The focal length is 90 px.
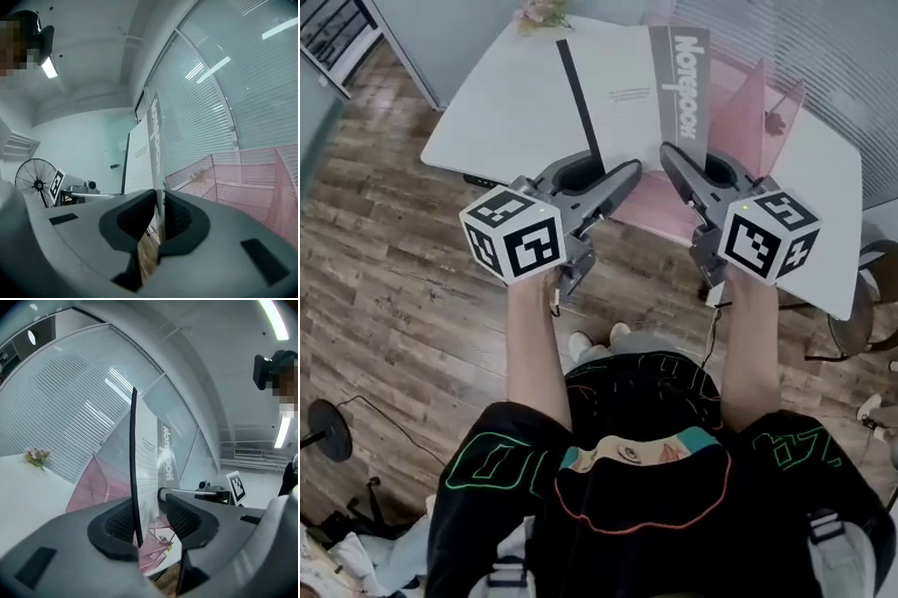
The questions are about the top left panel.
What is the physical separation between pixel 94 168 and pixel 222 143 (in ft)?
7.649

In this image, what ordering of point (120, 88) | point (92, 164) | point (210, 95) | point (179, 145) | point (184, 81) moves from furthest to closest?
point (120, 88)
point (92, 164)
point (179, 145)
point (184, 81)
point (210, 95)

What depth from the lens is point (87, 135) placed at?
194.1 cm

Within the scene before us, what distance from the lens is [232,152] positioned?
0.424 metres

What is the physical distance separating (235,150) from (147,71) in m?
1.612

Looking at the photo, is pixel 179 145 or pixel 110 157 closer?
pixel 179 145

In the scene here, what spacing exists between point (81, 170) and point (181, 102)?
93.78 inches

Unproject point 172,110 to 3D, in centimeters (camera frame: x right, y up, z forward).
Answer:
(26.7, 44.3, 94.3)

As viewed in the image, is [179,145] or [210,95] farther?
[179,145]

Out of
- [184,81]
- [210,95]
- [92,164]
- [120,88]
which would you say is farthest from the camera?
[120,88]

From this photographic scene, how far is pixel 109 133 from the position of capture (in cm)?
208.2

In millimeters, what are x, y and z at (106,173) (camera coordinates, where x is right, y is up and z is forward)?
(-993, -577, 1956)

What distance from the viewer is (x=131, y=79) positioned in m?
2.011

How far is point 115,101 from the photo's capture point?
2.235 meters

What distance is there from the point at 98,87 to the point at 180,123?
2.740m

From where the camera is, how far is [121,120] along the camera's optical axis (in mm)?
2208

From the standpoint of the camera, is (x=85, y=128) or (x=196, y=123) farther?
(x=85, y=128)

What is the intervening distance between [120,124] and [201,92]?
2.000 m

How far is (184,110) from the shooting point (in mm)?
772

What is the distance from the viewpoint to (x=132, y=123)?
7.447 ft

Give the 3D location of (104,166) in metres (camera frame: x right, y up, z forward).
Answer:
(-1.045, -0.414, 1.962)

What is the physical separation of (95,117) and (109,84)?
1170 mm

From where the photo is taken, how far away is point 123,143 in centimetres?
213.9
